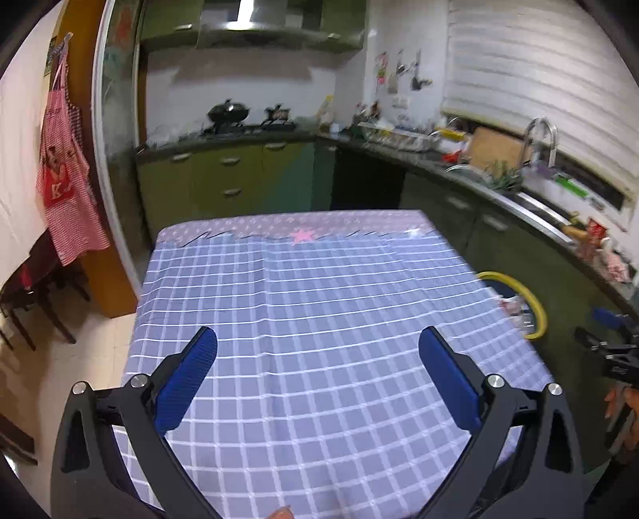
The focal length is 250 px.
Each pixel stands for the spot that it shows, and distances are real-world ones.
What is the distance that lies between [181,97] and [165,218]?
3.308ft

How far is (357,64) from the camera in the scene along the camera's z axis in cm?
161.2

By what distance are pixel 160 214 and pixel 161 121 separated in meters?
0.818

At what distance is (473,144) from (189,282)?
153.0cm

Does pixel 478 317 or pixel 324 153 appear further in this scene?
pixel 324 153

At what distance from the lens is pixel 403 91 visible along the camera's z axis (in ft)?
4.718

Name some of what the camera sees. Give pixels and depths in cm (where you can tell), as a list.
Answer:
- red apron (64,168)
- blue checked tablecloth (320,304): 35.4 cm

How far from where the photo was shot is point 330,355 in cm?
28.3

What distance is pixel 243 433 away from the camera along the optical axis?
0.627 ft

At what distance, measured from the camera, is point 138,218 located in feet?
3.981

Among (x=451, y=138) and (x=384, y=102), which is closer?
(x=451, y=138)

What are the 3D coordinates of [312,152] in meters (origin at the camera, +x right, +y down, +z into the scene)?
(-0.038, -0.802, 1.688)

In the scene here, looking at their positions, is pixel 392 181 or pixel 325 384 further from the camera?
pixel 392 181

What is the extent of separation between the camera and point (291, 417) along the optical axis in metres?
0.213

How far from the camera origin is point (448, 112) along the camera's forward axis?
4.132ft

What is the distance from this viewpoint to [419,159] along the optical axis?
1116mm

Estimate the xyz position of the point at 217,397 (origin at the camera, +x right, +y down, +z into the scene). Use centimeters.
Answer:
(-10.9, 14.7, 22.1)

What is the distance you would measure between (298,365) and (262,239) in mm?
280
